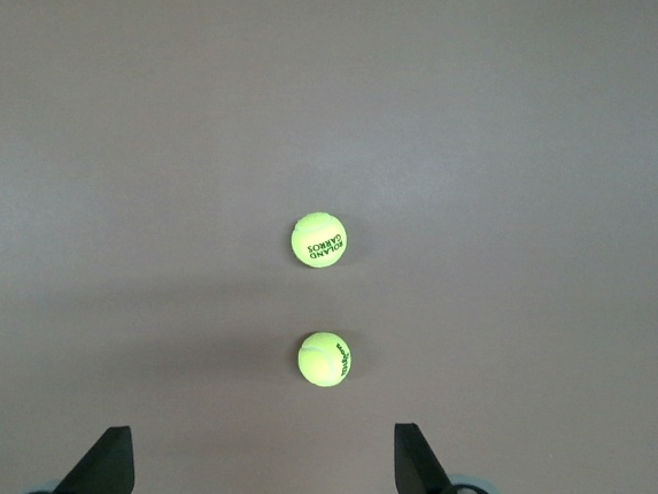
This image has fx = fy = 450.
left-right and up-down from the tool axis to the yellow-green tennis ball @ (319, 234) - right by 46 millimetres and up by 59 millimetres
the yellow-green tennis ball @ (319, 234) distance from viewpoint - 526 millimetres
